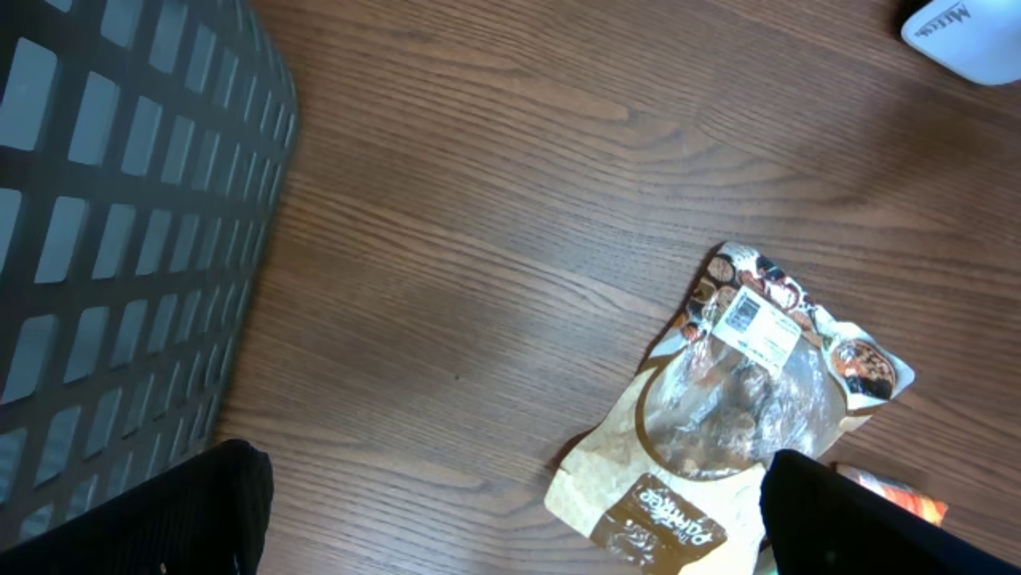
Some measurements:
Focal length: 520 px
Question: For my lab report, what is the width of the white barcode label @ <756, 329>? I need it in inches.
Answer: 1.9

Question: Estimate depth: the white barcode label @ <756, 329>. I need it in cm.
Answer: 34.6

